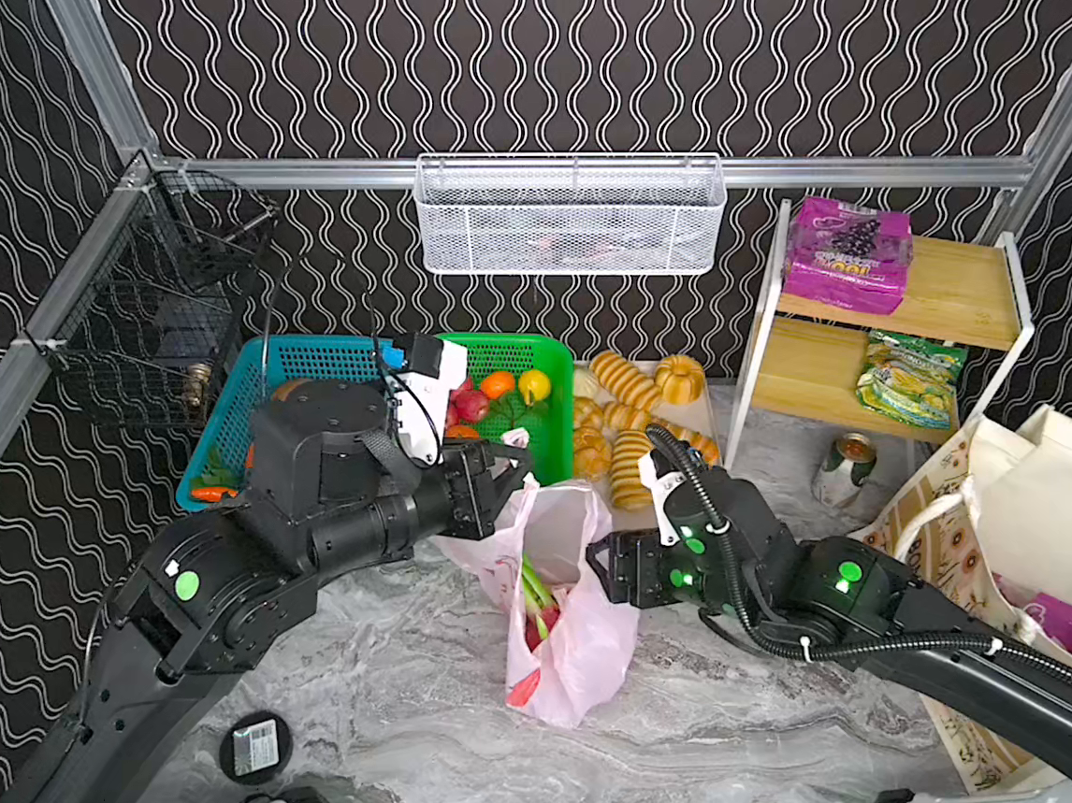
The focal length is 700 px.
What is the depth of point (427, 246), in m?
0.911
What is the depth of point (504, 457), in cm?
53.5
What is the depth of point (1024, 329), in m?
0.792
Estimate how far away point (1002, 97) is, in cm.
89.6
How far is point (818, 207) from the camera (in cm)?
88.4
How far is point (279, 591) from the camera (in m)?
0.382
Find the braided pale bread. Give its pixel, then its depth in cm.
(589, 416), 113.1 cm
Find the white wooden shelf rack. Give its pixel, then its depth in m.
(967, 294), 0.871 m
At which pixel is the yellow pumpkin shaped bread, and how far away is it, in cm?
(680, 379), 118.1 cm
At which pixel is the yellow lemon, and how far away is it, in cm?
(533, 385), 115.9 cm
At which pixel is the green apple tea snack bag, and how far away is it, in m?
(911, 379), 0.974 m
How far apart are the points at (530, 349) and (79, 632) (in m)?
0.739
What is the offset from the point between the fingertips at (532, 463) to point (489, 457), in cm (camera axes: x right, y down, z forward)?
-2.8, -0.5, -8.9
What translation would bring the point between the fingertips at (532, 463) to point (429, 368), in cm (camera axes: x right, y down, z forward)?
-7.2, -6.8, -7.2
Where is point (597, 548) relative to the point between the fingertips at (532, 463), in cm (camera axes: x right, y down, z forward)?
5.9, 8.2, 9.4
